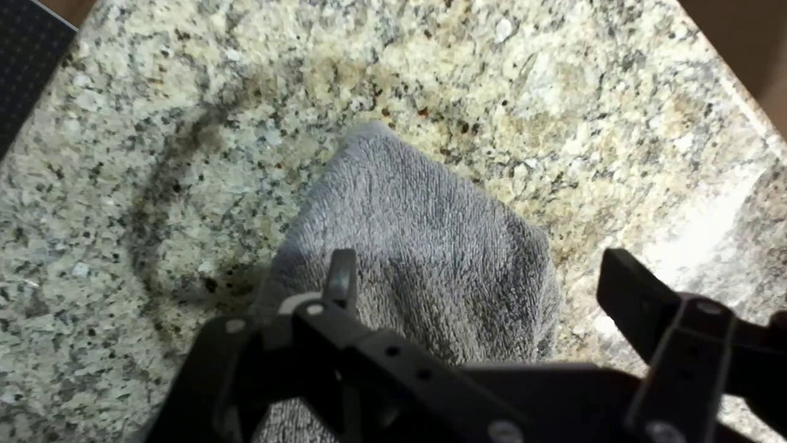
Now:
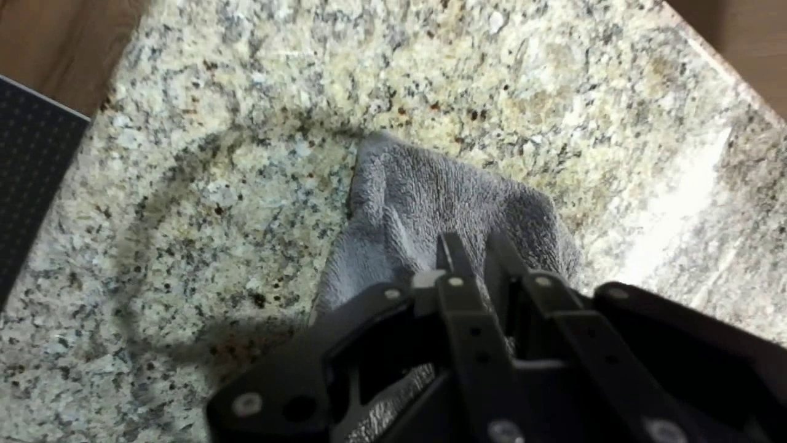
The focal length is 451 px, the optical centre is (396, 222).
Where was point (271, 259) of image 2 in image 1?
[227, 246]
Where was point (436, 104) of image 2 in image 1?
[425, 111]
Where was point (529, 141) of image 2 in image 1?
[521, 164]
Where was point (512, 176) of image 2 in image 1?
[499, 198]
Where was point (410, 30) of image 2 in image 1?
[406, 26]
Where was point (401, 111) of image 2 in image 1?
[385, 112]
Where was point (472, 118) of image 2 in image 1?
[462, 131]
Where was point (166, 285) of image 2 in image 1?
[114, 255]
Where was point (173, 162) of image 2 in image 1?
[133, 131]
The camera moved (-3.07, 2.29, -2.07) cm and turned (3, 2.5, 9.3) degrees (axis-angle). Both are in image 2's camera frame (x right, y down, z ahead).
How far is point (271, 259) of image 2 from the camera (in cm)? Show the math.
Match in image 1: (227, 246)
Lens distortion: small
With the camera's turn undone = (227, 246) rotated by (-3, -2.5, -9.3) degrees = (211, 300)
Shift in x = 211 - 271 = -60 px
Pixels from centre = 211 - 396 = -185 px
Depth = (focal length × move right - pixels from centre × move ahead) / shift = (451 × (-3.07) - (-185) × (-2.07)) / (-60) = (-1384.57 - 382.95) / (-60) = -1767.52 / (-60) = 29.5 cm
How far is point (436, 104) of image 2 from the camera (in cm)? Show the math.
Match in image 1: (425, 111)
Lens distortion: small
With the camera's turn undone = (425, 111) rotated by (-3, -2.5, -9.3) degrees = (389, 134)
Shift in x = 389 - 436 = -47 px
Pixels from centre = 389 - 396 = -7 px
Depth = (focal length × move right - pixels from centre × move ahead) / shift = (451 × (-3.07) - (-7) × (-2.07)) / (-47) = (-1384.57 - 14.49) / (-47) = -1399.06 / (-47) = 29.8 cm
